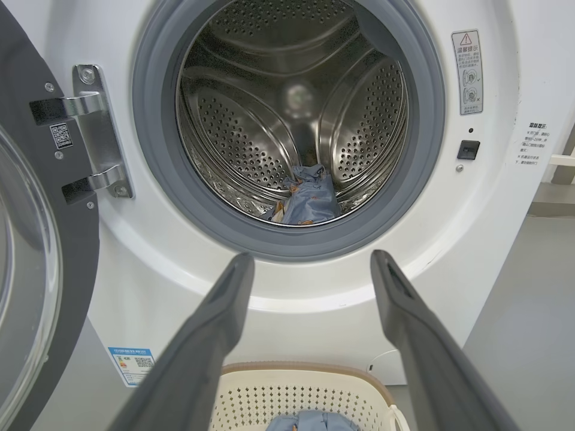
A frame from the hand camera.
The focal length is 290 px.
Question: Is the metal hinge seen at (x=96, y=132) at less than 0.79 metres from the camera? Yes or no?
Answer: Yes

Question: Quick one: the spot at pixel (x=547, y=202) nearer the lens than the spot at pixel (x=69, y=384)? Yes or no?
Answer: No

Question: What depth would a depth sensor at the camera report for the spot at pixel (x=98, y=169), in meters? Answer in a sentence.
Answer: The camera sees the spot at pixel (x=98, y=169) at a depth of 0.341 metres.

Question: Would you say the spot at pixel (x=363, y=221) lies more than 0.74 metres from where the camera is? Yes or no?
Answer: No

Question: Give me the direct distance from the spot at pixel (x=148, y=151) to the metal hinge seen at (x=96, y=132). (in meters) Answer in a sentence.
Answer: The spot at pixel (x=148, y=151) and the metal hinge seen at (x=96, y=132) sit about 0.051 metres from each other.

